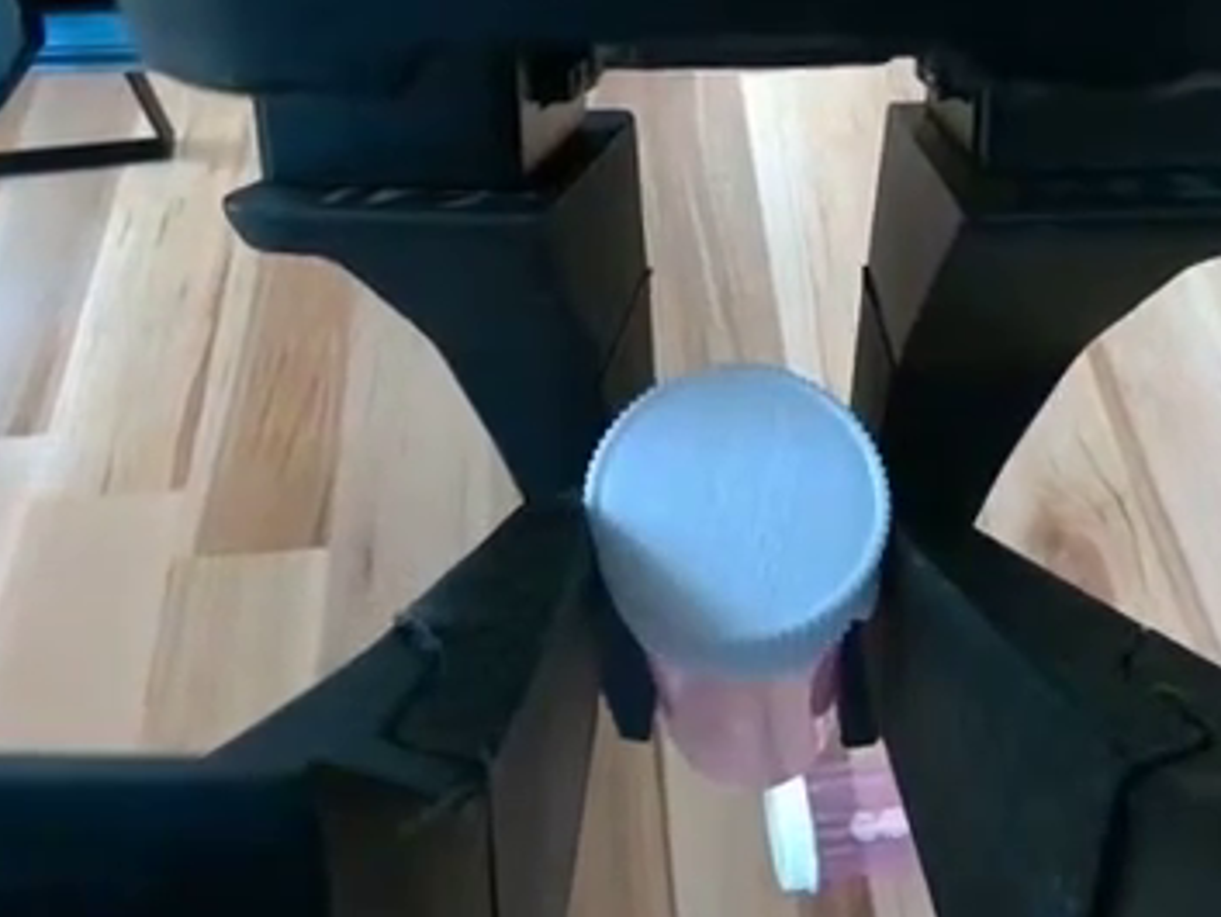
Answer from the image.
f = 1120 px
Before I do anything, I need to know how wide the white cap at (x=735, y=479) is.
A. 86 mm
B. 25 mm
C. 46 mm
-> B
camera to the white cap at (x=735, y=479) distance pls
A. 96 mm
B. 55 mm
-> A
